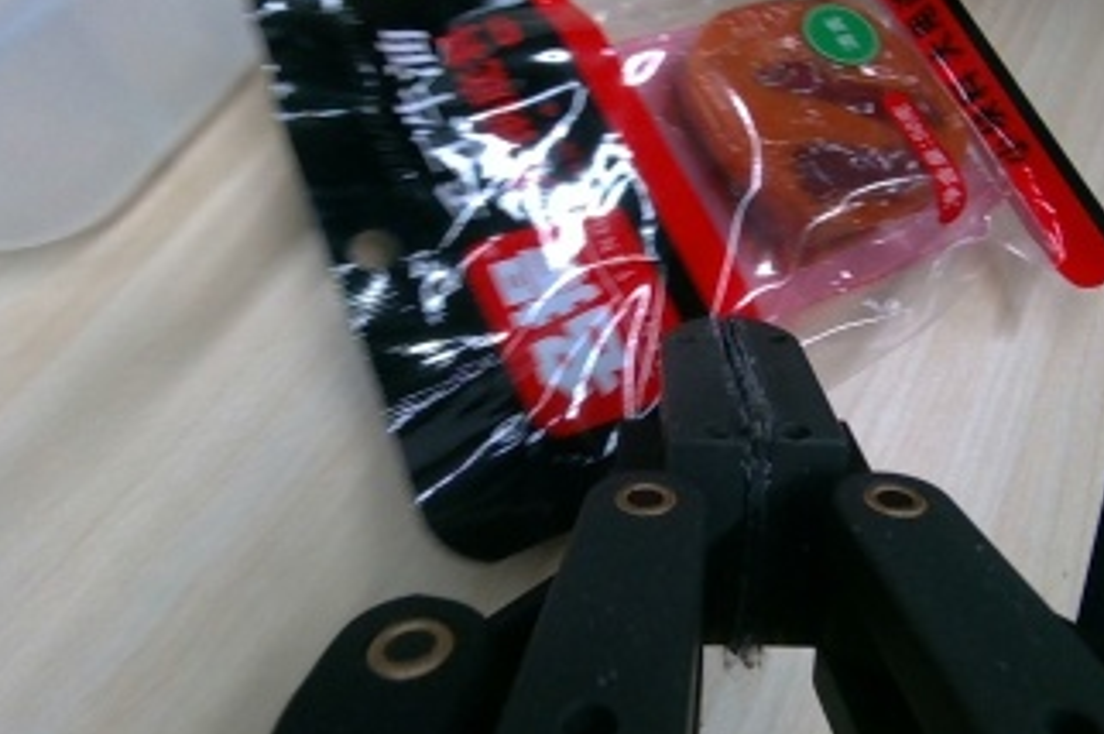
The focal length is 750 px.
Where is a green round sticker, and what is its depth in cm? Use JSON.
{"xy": [841, 36], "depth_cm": 16.1}
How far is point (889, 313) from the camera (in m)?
0.164
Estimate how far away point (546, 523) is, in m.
0.124
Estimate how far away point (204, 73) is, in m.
0.136
